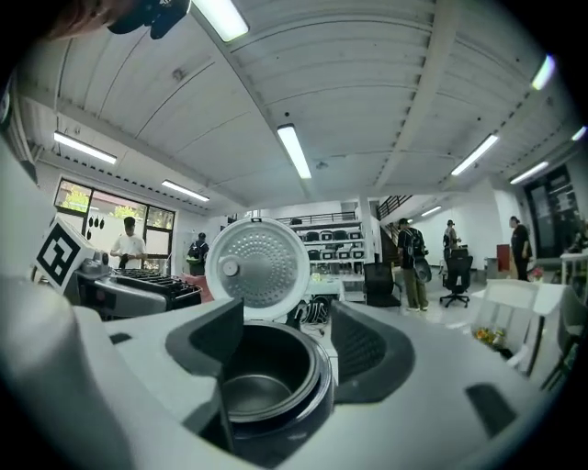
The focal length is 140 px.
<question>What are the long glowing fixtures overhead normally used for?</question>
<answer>Lighting the room</answer>
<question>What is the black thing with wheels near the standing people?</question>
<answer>An office chair</answer>
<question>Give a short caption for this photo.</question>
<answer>A gripper reaches toward an open rice cooker in a busy indoor workspace.</answer>
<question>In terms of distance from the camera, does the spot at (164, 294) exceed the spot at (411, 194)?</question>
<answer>no</answer>
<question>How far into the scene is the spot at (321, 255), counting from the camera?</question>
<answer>10.3 ft</answer>
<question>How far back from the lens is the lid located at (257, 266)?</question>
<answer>1.1 ft</answer>
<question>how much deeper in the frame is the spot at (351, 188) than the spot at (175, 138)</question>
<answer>6.2 ft</answer>
